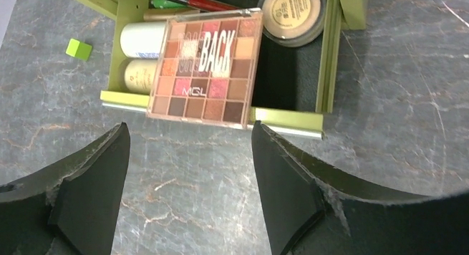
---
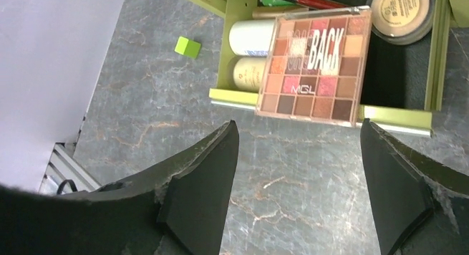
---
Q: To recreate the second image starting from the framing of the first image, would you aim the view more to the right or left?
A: left
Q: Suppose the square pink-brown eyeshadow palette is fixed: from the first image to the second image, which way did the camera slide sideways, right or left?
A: left
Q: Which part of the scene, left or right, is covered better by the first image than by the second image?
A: right
